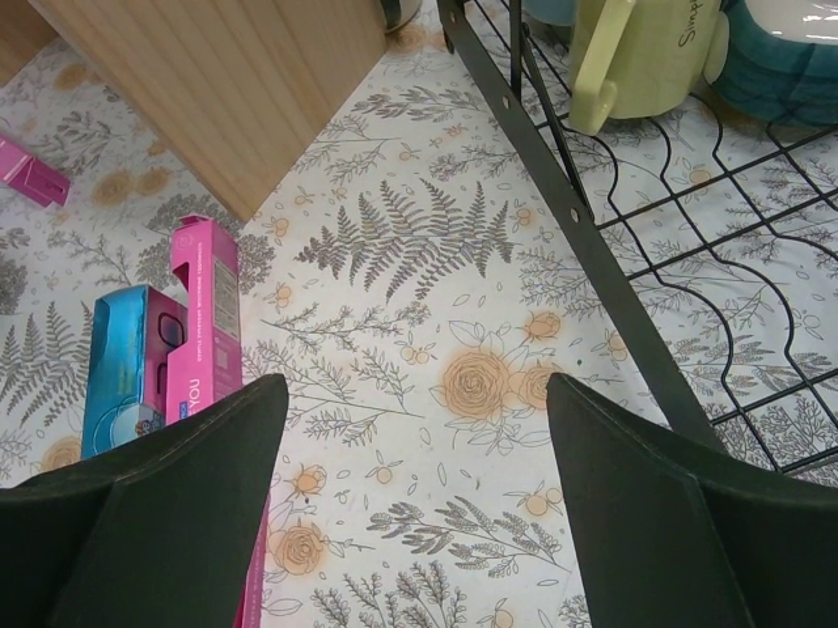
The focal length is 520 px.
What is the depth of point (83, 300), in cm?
40.7
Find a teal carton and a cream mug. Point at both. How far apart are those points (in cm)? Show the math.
Teal carton: pixel (138, 323), depth: about 32.6 cm
Cream mug: pixel (638, 51), depth: about 28.7 cm
Difference in the image plane: about 34.0 cm
Depth difference = 32.6 - 28.7 = 3.9 cm
Straight-line distance = sqrt(difference in the image plane^2 + depth difference^2) = sqrt(34.0^2 + 3.9^2) = 34.2 cm
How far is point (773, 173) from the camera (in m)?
0.322
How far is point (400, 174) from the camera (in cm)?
38.9
